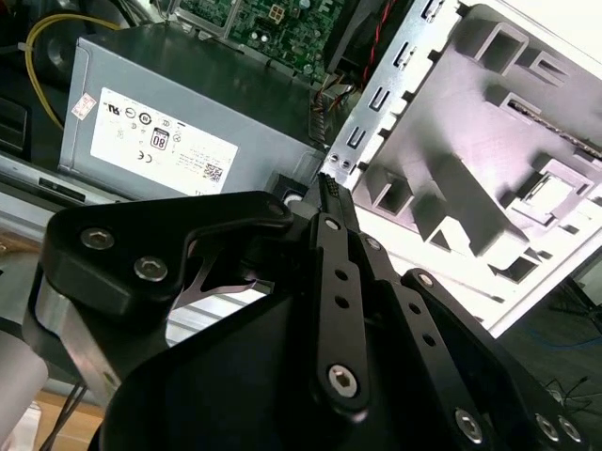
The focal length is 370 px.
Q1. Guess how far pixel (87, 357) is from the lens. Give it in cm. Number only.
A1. 7

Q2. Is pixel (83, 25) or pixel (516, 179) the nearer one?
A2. pixel (83, 25)

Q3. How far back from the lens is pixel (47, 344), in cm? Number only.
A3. 8

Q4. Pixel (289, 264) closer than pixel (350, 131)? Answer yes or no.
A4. Yes.

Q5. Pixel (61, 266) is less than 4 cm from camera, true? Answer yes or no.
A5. No.

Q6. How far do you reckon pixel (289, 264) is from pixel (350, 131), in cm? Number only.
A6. 10

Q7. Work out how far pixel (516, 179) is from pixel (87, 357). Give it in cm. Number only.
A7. 41

